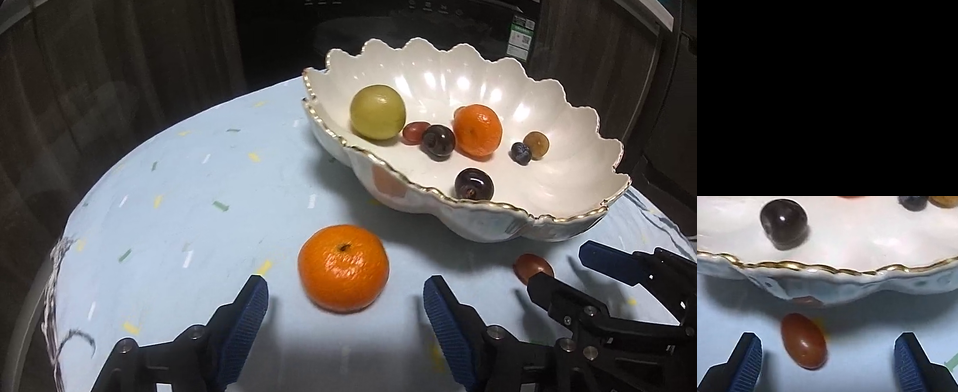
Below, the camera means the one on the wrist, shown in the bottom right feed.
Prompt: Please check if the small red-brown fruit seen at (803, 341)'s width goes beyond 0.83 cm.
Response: Yep.

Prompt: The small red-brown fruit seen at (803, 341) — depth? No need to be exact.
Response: The small red-brown fruit seen at (803, 341) sits about 0.13 m away.

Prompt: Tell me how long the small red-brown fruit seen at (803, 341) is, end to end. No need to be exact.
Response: Roughly 0.03 m at its longest.

